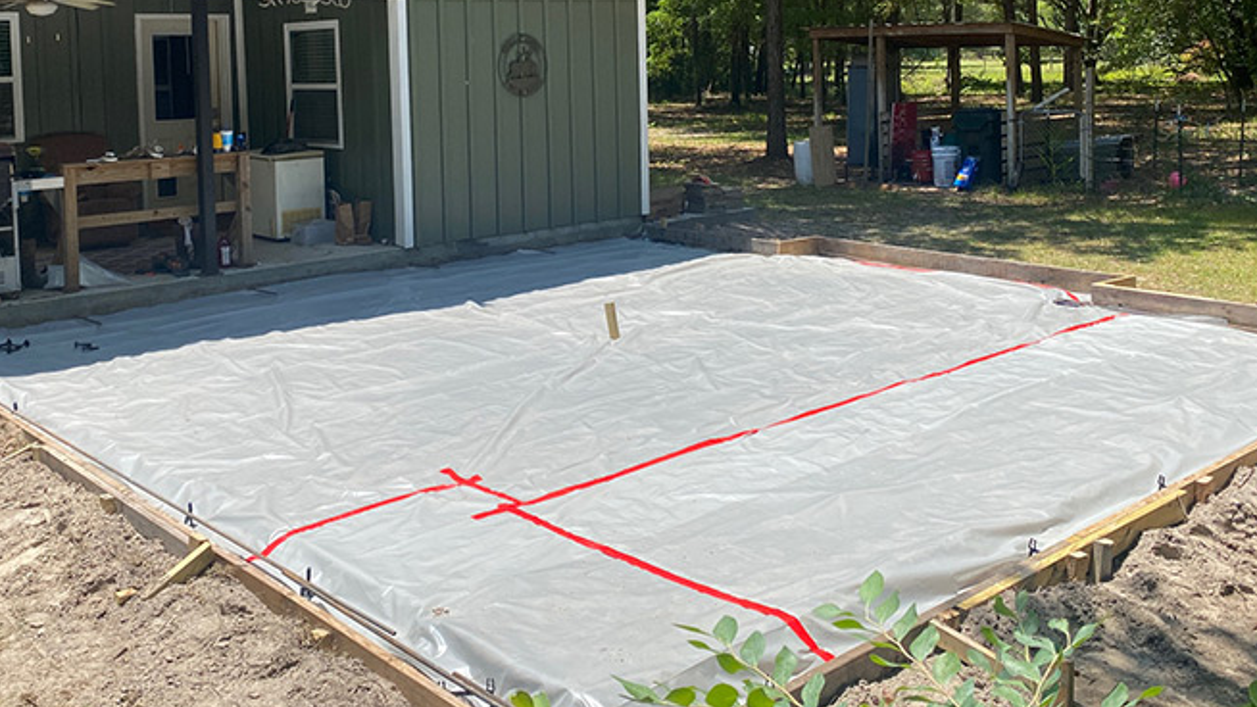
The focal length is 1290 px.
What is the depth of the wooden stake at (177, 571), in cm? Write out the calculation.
Edge pixels: (143, 600), (210, 542)
True span ≈ 30.9 cm
Span in pixels = √((210 − 143)² + (600 − 542)²) = 89 px
Distance = focal length × true span ÷ span in pixels = 1290 × 30.9 ÷ 89 = 447.9 cm
